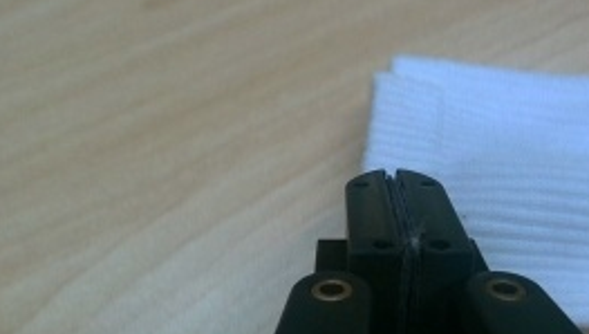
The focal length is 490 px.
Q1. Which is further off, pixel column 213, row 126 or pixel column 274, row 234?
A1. pixel column 213, row 126

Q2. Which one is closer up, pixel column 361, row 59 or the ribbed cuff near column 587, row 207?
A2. the ribbed cuff near column 587, row 207

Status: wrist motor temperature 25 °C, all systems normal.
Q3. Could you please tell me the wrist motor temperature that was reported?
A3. 25 °C

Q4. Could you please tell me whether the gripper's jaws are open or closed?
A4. The gripper's jaws are closed, or very nearly so.

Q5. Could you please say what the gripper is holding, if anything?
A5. The gripper doesn't appear to be holding anything.

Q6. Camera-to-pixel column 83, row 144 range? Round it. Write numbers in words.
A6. seventeen centimetres

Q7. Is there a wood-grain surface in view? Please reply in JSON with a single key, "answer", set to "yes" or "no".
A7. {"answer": "yes"}

